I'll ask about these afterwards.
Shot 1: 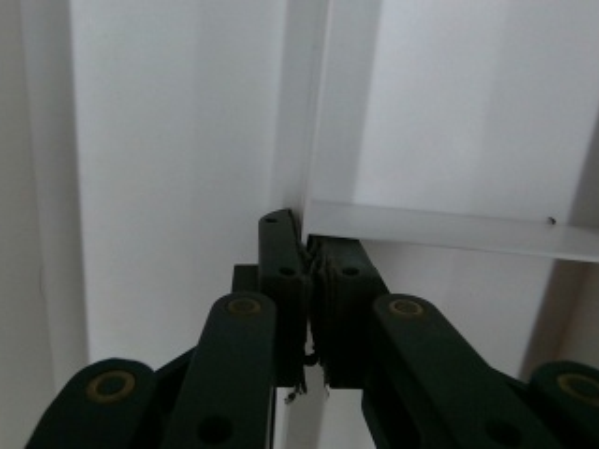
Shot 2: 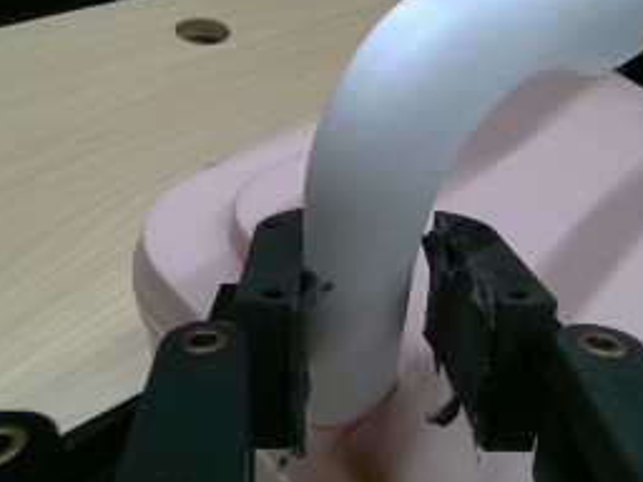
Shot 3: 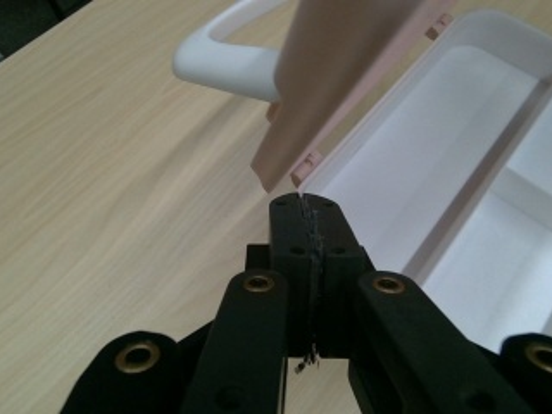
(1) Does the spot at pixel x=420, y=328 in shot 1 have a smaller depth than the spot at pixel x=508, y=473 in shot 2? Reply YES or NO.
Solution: YES
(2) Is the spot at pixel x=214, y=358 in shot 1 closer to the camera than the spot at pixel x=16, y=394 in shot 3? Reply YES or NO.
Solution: YES
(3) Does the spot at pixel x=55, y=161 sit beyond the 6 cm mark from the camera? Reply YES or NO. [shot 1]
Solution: YES
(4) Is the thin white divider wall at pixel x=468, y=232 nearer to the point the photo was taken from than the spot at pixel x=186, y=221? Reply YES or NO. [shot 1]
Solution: YES
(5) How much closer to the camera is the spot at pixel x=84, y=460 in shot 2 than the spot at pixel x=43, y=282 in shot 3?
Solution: 24.4 cm
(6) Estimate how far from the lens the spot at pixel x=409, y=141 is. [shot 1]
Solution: 13.6 cm
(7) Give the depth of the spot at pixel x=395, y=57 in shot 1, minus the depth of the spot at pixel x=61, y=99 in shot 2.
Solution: -26.9 cm
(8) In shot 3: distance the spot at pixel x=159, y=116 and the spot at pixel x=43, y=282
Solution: 18.5 cm
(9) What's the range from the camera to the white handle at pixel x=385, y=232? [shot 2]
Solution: 7.9 cm
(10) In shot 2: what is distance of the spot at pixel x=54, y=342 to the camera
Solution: 27.0 cm
